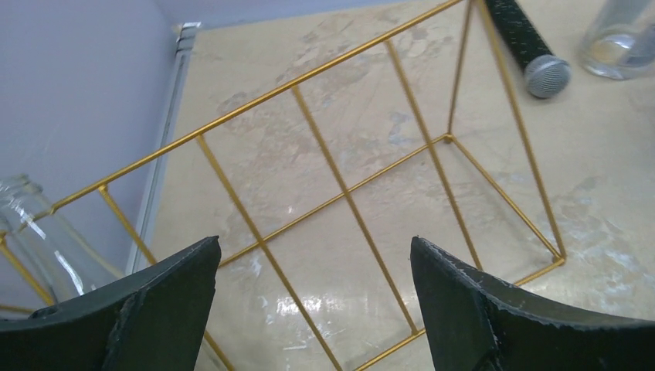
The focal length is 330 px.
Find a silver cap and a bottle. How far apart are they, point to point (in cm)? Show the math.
Silver cap: pixel (547, 75), depth ≈ 41.8 cm
Bottle: pixel (617, 48), depth ≈ 41.1 cm
Gap in the image plane ≈ 8.9 cm
Depth gap = 41.8 - 41.1 = 0.7 cm
Distance = √(gap in the image plane² + depth gap²) = √(8.9² + 0.7²) = 8.9 cm
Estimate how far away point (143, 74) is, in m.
0.558
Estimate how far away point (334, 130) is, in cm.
48.1
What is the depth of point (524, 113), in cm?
44.7
